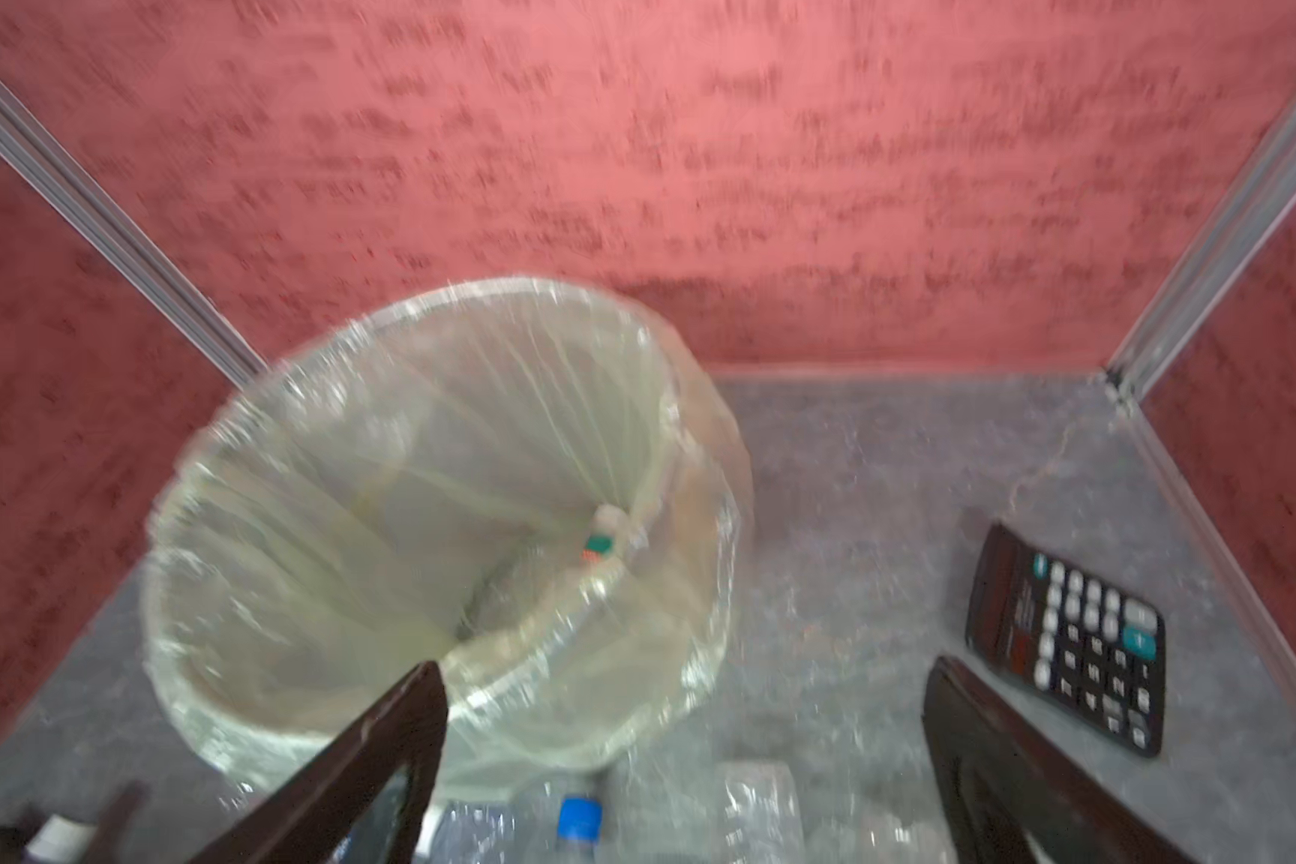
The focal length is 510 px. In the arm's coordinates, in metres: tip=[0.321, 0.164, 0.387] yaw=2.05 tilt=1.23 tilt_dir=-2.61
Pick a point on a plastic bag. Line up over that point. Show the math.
Plastic bag: at (379, 502)
Spot straight below the gripper: (756, 862)
Error right in the picture ≈ -0.254 m
Error up in the picture ≈ 0.179 m
Picture right, in the arm's axes = (cos(yaw), sin(yaw)) = (cos(2.05), sin(2.05)) = (-0.461, 0.887)
Picture up, in the arm's axes = (-sin(yaw), cos(yaw)) = (-0.887, -0.461)
Move = error right × picture right + error up × picture up = -0.254 × (-0.461, 0.887) + 0.179 × (-0.887, -0.461) = (-0.042, -0.308) m
Goal = tip + move = (0.321, 0.164) + (-0.042, -0.308) = (0.279, -0.144) m
Length of the move = √((-0.042)² + (-0.308)²) = 0.311 m
Lined up before moving (within 0.02 m)? 0.311 ≥ 0.02, so no
